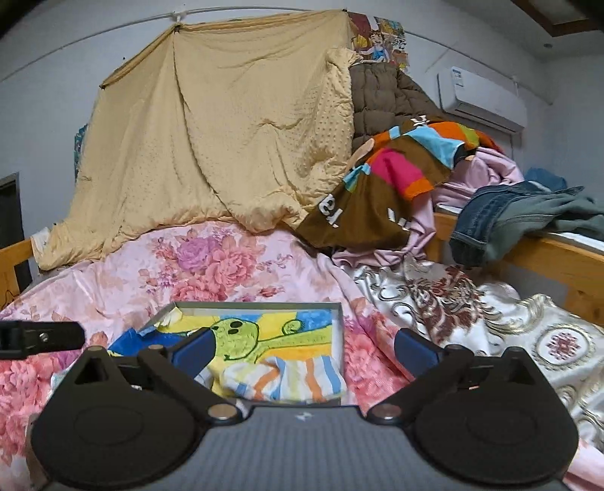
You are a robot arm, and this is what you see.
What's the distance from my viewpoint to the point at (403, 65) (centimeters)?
The distance between the lens and the point at (403, 65) is 126 cm.
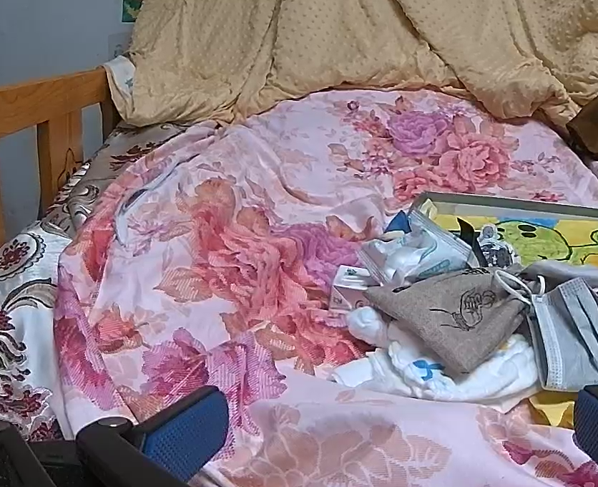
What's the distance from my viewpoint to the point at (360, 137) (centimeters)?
The distance between the lens and the point at (360, 137) is 94 cm.
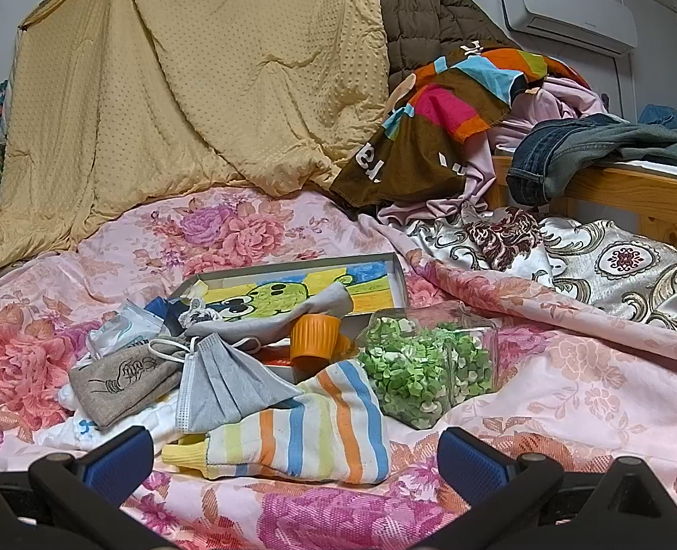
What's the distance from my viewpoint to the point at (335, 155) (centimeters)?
The distance between the lens and the point at (335, 155) is 107 cm.
